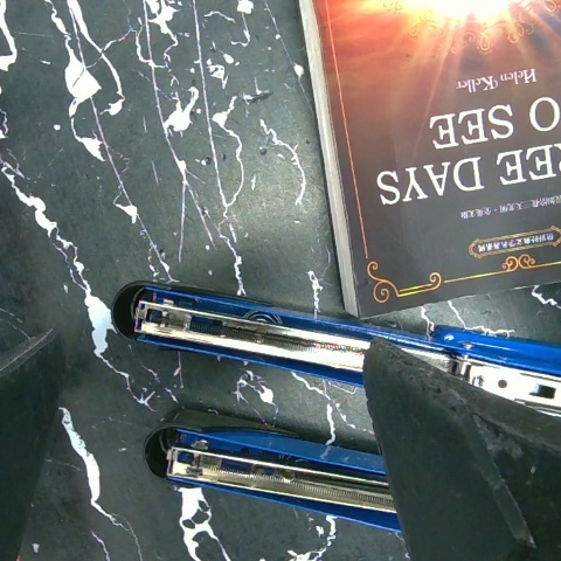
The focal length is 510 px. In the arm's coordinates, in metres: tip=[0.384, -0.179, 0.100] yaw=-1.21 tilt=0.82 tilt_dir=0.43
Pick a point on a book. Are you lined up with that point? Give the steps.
Book: at (501, 117)
Where the gripper would land if lowered vertically: (222, 320)
Offset right in the image: about 0.111 m
Offset up in the image: about 0.083 m
Image right, in the arm's axes = (cos(yaw), sin(yaw)) = (cos(-1.21), sin(-1.21)) = (0.353, -0.936)
Image up, in the arm's axes = (-sin(yaw), cos(yaw)) = (0.936, 0.353)
Move = offset right * image right + offset up * image up = 0.111 * (0.353, -0.936) + 0.083 * (0.936, 0.353) = (0.117, -0.075) m
New position = tip + move = (0.384, -0.179) + (0.117, -0.075) = (0.501, -0.254) m
Length of the move = sqrt(0.117^2 + (-0.075)^2) = 0.139 m
Lined up (within 0.02 m)? 0.139 >= 0.02, so no
